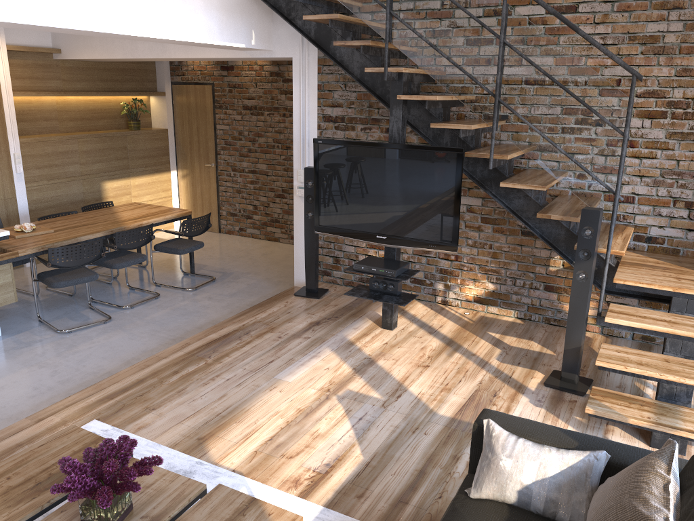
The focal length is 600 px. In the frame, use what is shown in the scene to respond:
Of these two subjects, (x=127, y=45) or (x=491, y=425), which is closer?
(x=491, y=425)

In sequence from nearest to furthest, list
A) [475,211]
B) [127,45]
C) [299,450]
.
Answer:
1. [299,450]
2. [475,211]
3. [127,45]

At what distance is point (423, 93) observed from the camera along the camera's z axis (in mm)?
5125

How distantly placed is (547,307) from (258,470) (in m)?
3.00

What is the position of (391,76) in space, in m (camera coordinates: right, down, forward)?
(0.32, -1.37, 4.27)

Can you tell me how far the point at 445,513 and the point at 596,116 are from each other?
101 inches

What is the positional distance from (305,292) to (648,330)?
3045 millimetres

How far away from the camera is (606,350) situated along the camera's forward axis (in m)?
3.71

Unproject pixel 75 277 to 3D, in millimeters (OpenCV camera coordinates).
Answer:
(-2417, 65, 5350)

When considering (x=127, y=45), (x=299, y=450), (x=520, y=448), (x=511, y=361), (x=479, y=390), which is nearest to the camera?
(x=520, y=448)

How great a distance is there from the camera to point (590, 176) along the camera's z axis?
3.74m

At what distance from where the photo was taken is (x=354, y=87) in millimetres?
5408

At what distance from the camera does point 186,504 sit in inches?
91.3

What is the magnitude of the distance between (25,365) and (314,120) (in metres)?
3.23

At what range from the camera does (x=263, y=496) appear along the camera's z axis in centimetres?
288

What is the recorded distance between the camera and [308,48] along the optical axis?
5540mm

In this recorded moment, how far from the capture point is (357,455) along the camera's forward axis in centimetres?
324

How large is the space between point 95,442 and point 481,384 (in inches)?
95.9

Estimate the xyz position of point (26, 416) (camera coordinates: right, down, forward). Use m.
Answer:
(-2.10, 0.96, 3.93)

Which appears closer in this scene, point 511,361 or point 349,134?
point 511,361

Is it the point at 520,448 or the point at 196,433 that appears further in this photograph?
the point at 196,433

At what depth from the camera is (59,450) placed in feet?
8.62

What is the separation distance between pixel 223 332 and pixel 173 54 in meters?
3.23
